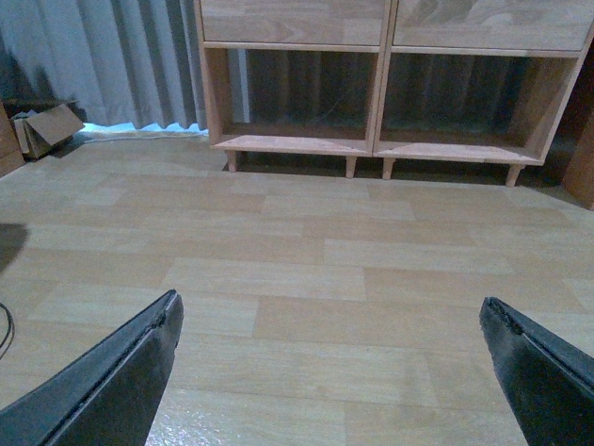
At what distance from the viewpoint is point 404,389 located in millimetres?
657

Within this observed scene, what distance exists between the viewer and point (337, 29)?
3.740ft

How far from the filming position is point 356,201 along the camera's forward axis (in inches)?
49.62

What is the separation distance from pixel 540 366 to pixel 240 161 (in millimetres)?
1494

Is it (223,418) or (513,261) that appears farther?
(513,261)

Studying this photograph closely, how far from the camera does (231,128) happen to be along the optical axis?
5.226 ft

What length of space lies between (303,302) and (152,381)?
0.772 metres

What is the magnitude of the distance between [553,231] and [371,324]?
2.379ft

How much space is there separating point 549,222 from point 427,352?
0.739 metres

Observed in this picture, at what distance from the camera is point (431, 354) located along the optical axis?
0.726 meters

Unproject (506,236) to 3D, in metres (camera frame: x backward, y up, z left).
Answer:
(-1.088, -0.038, -0.612)

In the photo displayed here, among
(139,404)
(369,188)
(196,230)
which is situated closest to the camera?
(139,404)

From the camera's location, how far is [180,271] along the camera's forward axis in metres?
0.922

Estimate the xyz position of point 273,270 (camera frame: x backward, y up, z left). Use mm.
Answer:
(-933, -117, 58)

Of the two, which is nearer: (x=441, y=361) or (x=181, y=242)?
(x=441, y=361)

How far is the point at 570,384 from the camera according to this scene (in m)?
0.072

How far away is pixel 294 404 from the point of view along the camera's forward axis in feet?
2.075

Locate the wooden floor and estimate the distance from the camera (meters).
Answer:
(306,233), 1.079 meters
